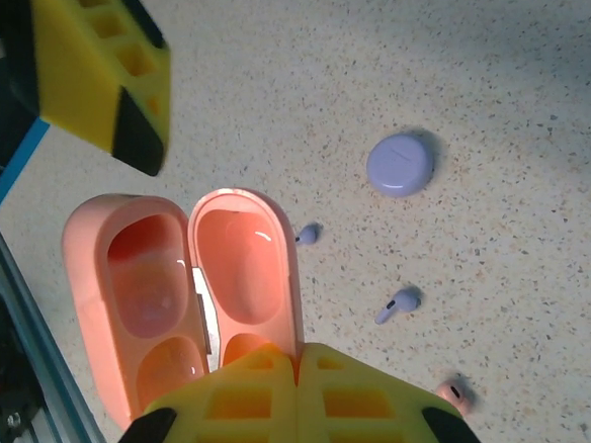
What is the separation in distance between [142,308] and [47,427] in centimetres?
45.2

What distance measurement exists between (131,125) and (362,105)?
26.2 cm

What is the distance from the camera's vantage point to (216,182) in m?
0.404

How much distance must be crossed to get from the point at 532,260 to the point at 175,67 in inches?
17.42

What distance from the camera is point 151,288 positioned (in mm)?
98

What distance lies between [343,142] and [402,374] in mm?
191

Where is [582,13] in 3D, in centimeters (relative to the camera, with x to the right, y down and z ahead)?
(20.3, -14.7, 27.8)

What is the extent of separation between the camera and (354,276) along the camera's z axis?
1.007 ft

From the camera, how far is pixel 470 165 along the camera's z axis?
11.31 inches

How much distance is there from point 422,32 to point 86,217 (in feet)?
1.093

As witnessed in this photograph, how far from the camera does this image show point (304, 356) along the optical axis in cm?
8.3

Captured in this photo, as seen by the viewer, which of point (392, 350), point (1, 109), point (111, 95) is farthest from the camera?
point (1, 109)

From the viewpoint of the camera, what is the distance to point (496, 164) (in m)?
0.279

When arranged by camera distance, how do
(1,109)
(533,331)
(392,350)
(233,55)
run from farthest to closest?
(1,109)
(233,55)
(392,350)
(533,331)

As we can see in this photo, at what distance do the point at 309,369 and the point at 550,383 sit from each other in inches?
8.83

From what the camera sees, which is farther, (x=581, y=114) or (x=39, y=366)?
(x=39, y=366)

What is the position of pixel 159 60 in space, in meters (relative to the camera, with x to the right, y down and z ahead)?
(-0.042, -0.050, 0.120)

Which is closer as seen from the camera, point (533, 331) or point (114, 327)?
point (114, 327)

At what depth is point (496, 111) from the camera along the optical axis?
11.35 inches

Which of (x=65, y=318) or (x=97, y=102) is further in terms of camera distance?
(x=65, y=318)

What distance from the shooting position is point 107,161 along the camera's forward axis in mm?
507

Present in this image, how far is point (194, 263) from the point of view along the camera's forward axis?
96 millimetres

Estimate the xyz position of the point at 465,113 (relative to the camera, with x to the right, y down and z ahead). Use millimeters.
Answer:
(128, -82, 299)
